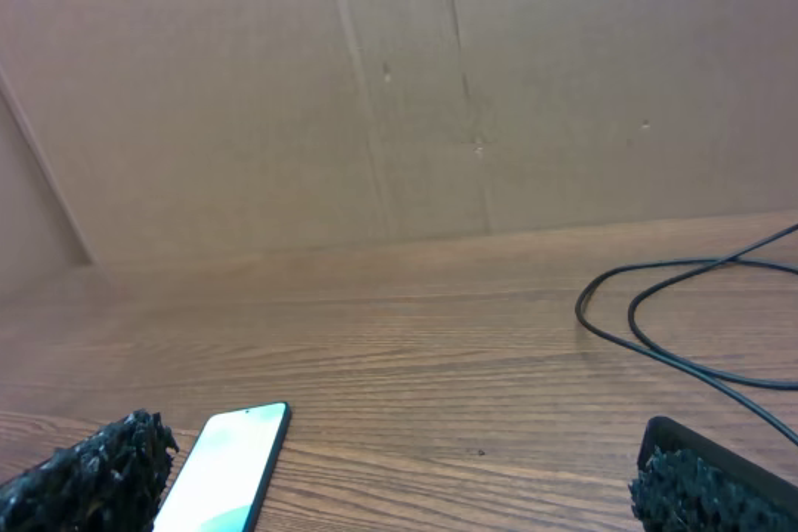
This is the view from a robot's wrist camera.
From the wrist camera view, how far is the phone from the fingertips, in mm? A rough figure will do. Format: JSON
Answer: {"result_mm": 303}
